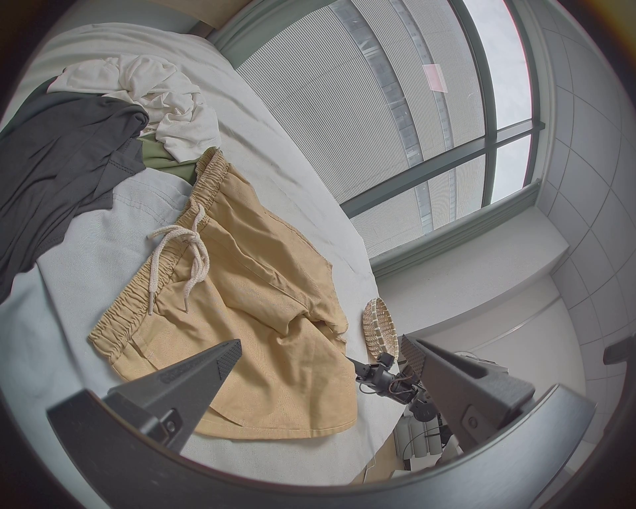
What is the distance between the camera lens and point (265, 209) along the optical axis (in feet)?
1.255

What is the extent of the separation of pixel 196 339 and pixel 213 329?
0.90 inches

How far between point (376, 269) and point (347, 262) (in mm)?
1261

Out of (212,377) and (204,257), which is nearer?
(212,377)

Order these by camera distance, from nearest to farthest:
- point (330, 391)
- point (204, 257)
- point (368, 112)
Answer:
point (204, 257)
point (330, 391)
point (368, 112)

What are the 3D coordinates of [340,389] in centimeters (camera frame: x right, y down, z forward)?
(4.0, 23.0, 24.7)

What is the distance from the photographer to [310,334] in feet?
0.903

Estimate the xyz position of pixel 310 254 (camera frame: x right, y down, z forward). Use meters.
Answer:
(-0.019, -0.003, 0.489)

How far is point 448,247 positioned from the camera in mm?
1737

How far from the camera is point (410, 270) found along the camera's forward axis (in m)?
1.967

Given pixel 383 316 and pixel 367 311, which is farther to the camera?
pixel 383 316

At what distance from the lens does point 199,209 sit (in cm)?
17.3

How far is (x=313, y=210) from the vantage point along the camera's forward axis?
65.7cm

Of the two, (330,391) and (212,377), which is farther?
(330,391)

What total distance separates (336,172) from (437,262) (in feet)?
5.239

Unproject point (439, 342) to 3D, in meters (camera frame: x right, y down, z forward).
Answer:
(1.733, 1.236, 1.959)

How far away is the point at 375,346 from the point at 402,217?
1.368 metres

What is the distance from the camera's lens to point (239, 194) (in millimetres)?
216

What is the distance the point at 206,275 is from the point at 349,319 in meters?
0.474

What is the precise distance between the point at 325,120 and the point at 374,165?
1.724ft

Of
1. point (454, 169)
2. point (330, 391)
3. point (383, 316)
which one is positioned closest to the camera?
point (330, 391)

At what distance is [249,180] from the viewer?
1.193ft

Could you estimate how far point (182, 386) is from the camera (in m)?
0.040
